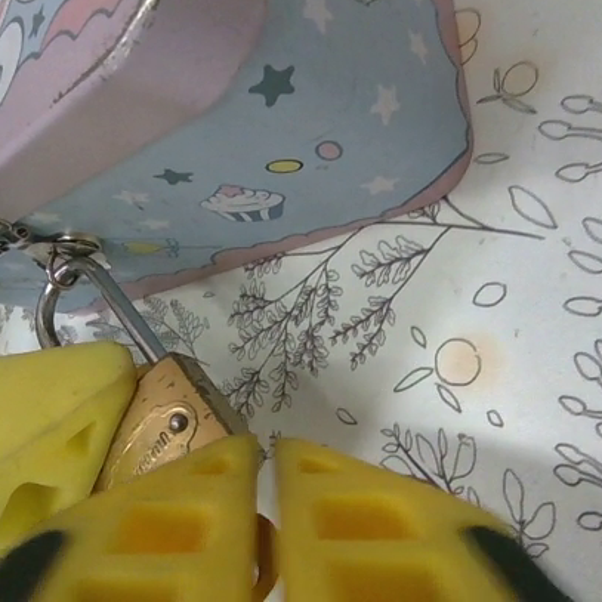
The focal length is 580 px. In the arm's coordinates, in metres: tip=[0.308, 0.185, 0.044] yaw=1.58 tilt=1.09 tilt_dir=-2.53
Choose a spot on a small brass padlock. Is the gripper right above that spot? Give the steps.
Small brass padlock: pixel (178, 413)
Where the gripper would land: (382, 466)
Offset right in the picture ≈ -0.011 m
Offset up in the picture ≈ 0.009 m
Picture right, in the arm's axes = (cos(yaw), sin(yaw)) = (cos(1.58), sin(1.58)) = (-0.009, 1.000)
Picture up, in the arm's axes = (-sin(yaw), cos(yaw)) = (-1.000, -0.009)
Move = offset right × picture right + offset up × picture up = -0.011 × (-0.009, 1.000) + 0.009 × (-1.000, -0.009) = (-0.009, -0.011) m
New position = tip + move = (0.308, 0.185) + (-0.009, -0.011) = (0.299, 0.174) m
Length of the move = √((-0.009)² + (-0.011)²) = 0.014 m
Lined up (within 0.02 m)? 0.014 < 0.02, so yes
